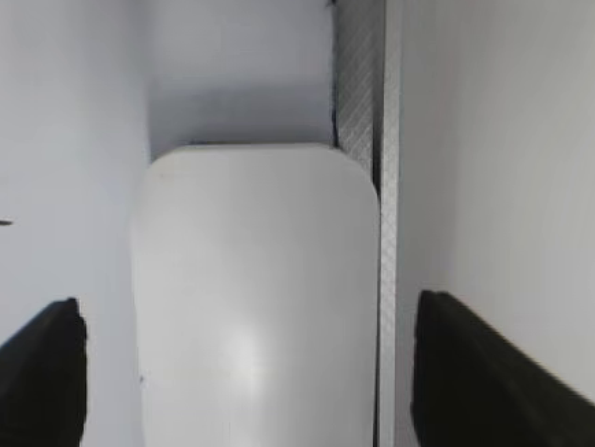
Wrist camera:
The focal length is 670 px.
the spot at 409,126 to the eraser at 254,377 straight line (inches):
4
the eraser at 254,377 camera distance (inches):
9
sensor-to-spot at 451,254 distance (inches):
8
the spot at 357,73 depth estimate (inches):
7
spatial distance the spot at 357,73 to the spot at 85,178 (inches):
3
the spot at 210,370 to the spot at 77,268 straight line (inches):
2
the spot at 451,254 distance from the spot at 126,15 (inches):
5
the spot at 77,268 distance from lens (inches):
8
